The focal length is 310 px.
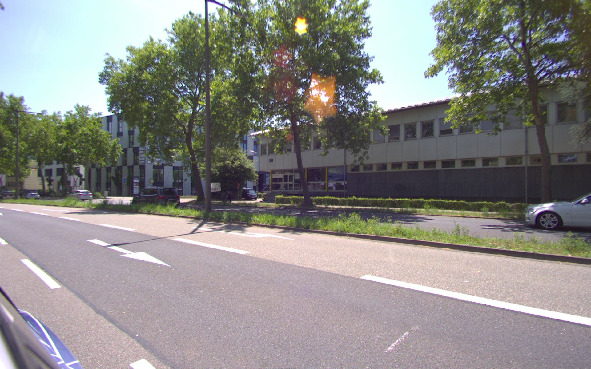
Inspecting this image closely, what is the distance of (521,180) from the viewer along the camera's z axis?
22416mm

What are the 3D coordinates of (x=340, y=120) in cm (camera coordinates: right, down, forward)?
(324, -395, 1991)

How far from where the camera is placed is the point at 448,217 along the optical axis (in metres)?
15.1

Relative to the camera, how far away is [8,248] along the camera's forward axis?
8108 millimetres

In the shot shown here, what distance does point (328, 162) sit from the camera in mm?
33380

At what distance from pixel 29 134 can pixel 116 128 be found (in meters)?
24.1

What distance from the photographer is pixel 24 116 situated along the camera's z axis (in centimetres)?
4398

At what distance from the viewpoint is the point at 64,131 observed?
5432 centimetres

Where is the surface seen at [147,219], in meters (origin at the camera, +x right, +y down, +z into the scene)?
(-7.51, 1.82, 16.12)

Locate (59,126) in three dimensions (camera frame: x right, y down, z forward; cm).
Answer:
(-4289, -1027, 5687)

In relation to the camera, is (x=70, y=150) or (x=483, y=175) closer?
(x=483, y=175)

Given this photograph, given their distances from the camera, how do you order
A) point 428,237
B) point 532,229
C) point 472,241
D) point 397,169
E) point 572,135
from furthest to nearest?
point 397,169, point 572,135, point 532,229, point 428,237, point 472,241

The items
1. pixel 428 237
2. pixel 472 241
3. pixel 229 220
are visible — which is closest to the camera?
pixel 472 241

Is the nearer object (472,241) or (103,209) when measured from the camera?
(472,241)

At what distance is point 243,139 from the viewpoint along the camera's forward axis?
23.6 m

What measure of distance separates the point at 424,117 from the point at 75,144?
54.5 metres

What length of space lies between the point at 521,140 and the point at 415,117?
26.2ft

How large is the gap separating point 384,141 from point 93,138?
1804 inches

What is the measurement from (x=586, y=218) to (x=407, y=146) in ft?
60.2

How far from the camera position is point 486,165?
26.5 m

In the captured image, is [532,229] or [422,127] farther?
[422,127]

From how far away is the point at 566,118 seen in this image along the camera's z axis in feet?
74.2

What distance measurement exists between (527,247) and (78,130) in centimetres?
5995
